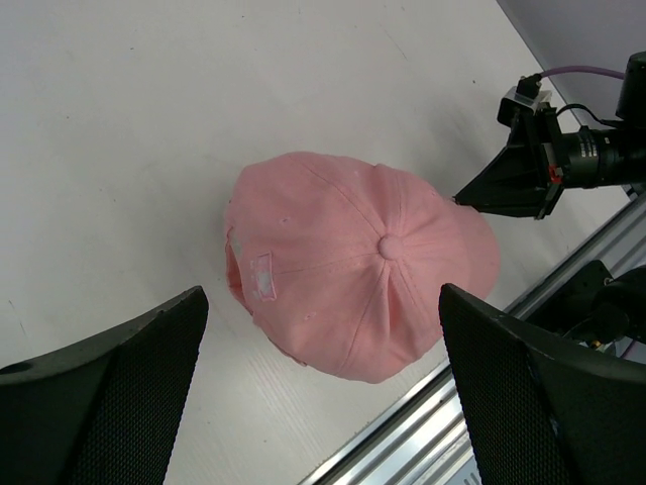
Input: Looking at this photo, would you say point 631,96 is nearer to the camera than the cap at pixel 352,283? Return JSON.
Output: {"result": false}
Input: Looking at this photo, would you say point 439,366 is nearer to the camera than point 533,157? Return JSON.
Output: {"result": false}
Input: Looking at this photo, would you say point 540,470 is nearer to the camera than point 428,428? Return JSON.
Output: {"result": true}
Input: Looking at this photo, would you say point 497,33 is nearer to the camera than point 642,316? Return JSON.
Output: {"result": false}
